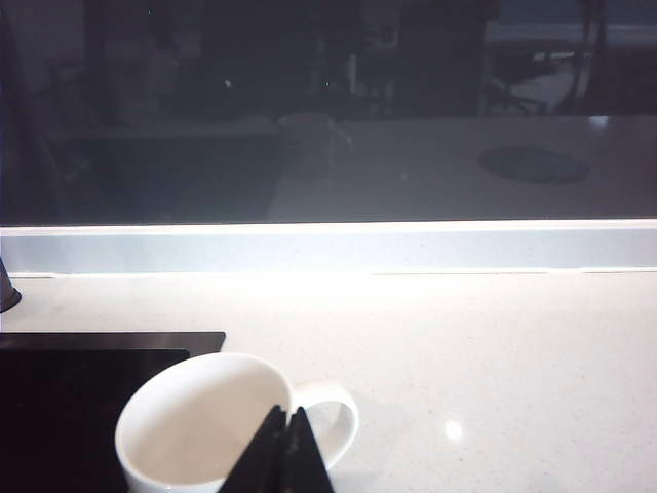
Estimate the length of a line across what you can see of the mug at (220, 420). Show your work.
Actual size: about 12.0 cm
Endpoints: (115, 443), (348, 393)
Size in pixels = sqrt((348 - 115)^2 + (443 - 393)^2) = 238 px
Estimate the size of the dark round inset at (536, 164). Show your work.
Actual size: about 11.2 cm
Endpoints: (481, 160), (588, 169)
Size in pixels = sqrt((588 - 481)^2 + (169 - 160)^2) = 107 px
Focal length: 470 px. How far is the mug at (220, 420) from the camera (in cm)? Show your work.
Depth = focal length * actual size / size in pixels = 470 * 12.0 / 238 = 23.7 cm
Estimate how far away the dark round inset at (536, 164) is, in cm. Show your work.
Depth = focal length * actual size / size in pixels = 470 * 11.2 / 107 = 49.2 cm
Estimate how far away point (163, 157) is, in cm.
49.1
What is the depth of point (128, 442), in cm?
22.2
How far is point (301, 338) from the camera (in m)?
0.423
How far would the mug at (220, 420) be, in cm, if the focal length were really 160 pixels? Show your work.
Depth = focal length * actual size / size in pixels = 160 * 12.0 / 238 = 8.1 cm
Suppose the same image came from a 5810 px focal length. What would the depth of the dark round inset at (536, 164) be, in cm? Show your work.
Depth = focal length * actual size / size in pixels = 5810 * 11.2 / 107 = 608.1 cm
